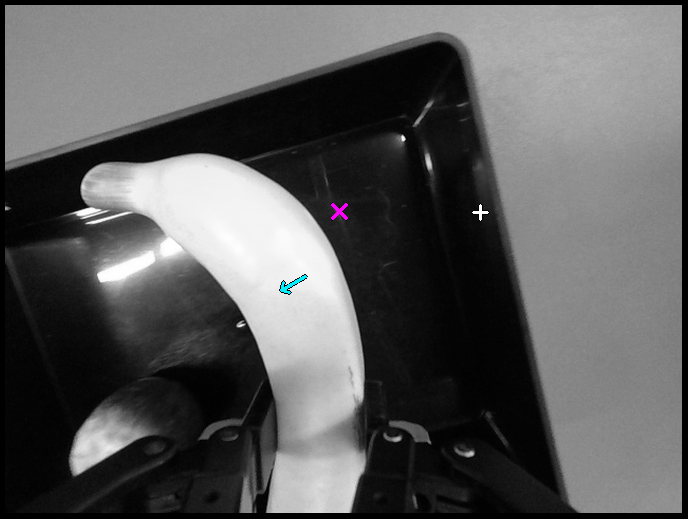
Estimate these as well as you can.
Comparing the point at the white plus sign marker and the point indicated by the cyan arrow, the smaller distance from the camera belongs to the point indicated by the cyan arrow.
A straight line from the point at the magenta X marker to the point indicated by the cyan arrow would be 15.6 cm long.
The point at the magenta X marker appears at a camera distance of 27.6 cm.
